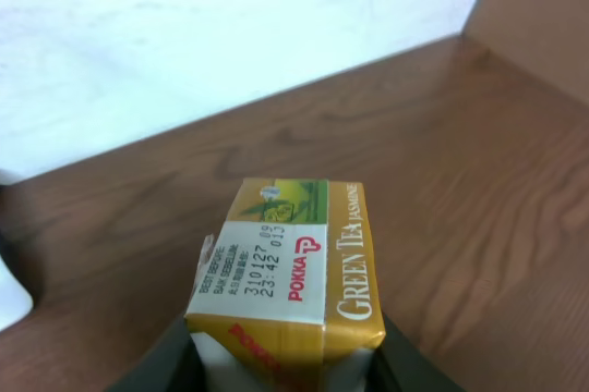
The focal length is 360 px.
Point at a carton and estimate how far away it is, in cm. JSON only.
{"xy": [286, 325], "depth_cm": 6.6}
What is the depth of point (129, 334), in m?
0.279
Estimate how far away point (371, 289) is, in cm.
7.3
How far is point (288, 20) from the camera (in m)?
0.422
